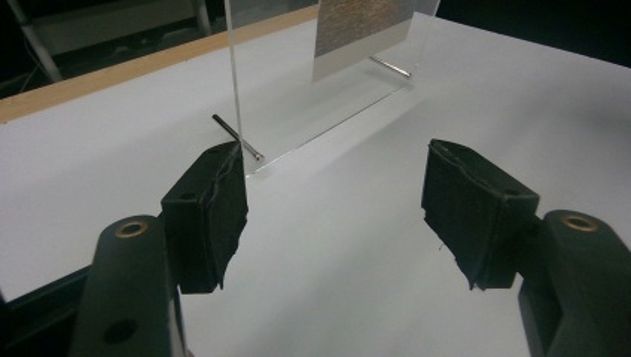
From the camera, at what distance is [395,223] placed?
0.783 ft

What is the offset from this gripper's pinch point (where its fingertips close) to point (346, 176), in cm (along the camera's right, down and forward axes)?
(2.1, 0.3, 16.7)

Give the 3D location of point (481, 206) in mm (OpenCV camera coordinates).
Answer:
(41, 7, 80)

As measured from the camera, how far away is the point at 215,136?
31.0cm

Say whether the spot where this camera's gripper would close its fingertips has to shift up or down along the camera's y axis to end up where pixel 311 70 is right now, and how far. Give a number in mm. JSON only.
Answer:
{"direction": "up", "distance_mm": 86}

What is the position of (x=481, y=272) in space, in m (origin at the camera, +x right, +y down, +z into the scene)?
(0.042, 0.024, 0.081)

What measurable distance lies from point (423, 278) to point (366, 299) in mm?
41

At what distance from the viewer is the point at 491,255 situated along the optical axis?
0.256 ft

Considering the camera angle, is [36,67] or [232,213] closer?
[232,213]

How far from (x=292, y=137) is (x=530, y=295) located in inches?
9.48

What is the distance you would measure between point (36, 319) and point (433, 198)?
0.10m

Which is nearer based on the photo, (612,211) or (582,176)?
(612,211)

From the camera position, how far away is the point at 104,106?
34.2cm

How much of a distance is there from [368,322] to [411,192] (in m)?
0.11

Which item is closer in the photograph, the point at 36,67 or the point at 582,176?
the point at 582,176

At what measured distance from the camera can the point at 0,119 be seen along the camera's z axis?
0.35 metres

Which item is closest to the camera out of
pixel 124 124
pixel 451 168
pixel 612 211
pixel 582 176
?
pixel 451 168

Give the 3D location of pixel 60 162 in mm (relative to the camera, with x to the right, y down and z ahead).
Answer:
(-222, -14, 278)

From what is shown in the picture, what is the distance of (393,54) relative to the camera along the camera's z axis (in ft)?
1.17

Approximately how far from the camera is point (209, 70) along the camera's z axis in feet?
1.33

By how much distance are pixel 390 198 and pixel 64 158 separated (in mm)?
284

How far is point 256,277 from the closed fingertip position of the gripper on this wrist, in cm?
12.6

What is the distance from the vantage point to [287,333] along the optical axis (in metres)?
0.18

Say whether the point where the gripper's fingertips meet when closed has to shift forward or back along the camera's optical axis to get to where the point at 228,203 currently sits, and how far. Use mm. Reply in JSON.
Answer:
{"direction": "back", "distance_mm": 20}

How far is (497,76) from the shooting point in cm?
41.4

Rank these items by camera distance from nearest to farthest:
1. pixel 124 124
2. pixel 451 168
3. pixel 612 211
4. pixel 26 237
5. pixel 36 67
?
pixel 451 168
pixel 26 237
pixel 612 211
pixel 124 124
pixel 36 67

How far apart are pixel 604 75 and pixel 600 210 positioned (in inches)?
11.42
